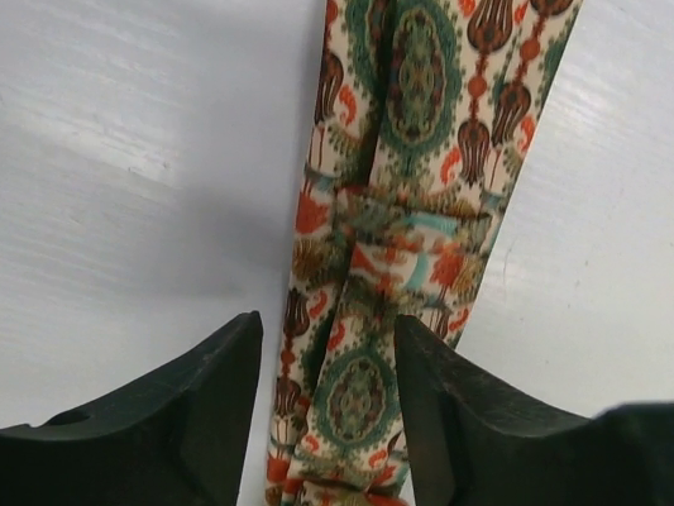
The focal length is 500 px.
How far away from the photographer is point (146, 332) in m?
0.163

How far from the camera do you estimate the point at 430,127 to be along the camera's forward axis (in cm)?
13.1

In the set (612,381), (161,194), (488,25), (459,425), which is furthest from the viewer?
(612,381)

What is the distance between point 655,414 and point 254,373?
0.117m

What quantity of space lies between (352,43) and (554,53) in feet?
0.177

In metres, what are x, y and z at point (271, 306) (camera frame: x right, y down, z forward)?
(-0.022, 0.018, 0.165)

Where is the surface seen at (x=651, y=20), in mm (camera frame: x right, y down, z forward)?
(91, -67, 142)

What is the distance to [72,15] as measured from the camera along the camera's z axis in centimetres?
12.3

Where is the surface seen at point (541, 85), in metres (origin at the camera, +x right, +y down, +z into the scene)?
(0.055, -0.045, 0.134)

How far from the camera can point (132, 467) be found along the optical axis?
0.061 m

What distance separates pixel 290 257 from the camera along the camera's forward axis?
159mm

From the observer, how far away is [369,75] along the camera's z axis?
0.434 ft

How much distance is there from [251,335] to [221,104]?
2.50 inches

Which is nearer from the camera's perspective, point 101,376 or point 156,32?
point 156,32

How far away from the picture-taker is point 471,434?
62 mm

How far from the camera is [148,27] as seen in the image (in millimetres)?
127

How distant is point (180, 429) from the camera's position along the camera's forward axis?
7.8cm

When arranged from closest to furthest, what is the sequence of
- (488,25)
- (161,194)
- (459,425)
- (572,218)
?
(459,425) < (488,25) < (161,194) < (572,218)

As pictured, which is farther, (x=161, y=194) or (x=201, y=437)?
(x=161, y=194)

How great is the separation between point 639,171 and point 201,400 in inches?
6.07

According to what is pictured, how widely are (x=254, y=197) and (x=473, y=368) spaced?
0.083 metres

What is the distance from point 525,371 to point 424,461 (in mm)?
113

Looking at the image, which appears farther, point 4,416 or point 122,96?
point 4,416
